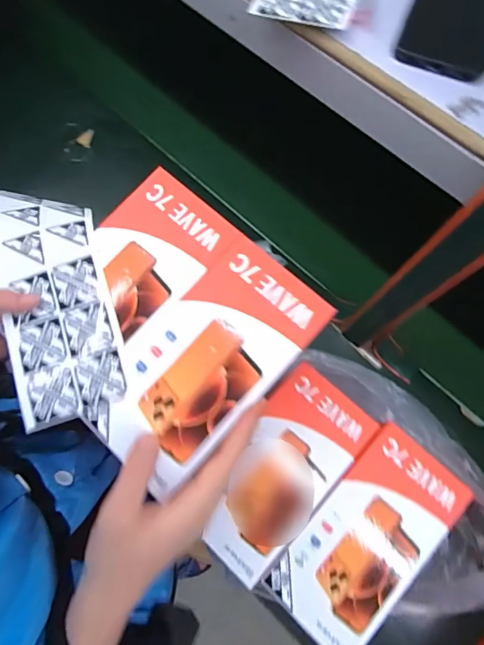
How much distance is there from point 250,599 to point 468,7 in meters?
1.712

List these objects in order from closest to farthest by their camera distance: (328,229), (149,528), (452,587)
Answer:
(149,528), (452,587), (328,229)

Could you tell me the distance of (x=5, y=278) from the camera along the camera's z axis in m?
0.338

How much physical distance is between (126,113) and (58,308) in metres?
0.624

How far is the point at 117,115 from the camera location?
0.820 m

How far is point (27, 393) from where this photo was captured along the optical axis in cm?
32.1

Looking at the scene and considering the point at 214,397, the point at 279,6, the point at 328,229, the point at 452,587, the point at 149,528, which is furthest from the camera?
the point at 328,229

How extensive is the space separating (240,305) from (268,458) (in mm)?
161

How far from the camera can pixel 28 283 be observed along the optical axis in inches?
13.34

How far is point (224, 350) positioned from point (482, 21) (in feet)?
1.336

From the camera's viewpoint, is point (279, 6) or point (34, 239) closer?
point (34, 239)

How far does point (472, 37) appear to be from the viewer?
444mm

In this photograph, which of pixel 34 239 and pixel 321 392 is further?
pixel 321 392

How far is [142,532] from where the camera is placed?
0.281 m

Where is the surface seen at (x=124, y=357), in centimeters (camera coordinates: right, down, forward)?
(-8.7, 2.5, 32.4)

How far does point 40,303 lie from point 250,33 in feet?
1.137

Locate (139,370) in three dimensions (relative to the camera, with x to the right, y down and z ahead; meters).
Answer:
(-0.075, 0.035, 0.323)

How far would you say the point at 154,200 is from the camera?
349 millimetres

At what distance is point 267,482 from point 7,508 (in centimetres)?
21.6

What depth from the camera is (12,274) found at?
0.339 meters

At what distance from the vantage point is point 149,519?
0.281 meters

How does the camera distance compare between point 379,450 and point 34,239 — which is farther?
point 379,450

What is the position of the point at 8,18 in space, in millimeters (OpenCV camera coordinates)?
(-421, -547, 750)
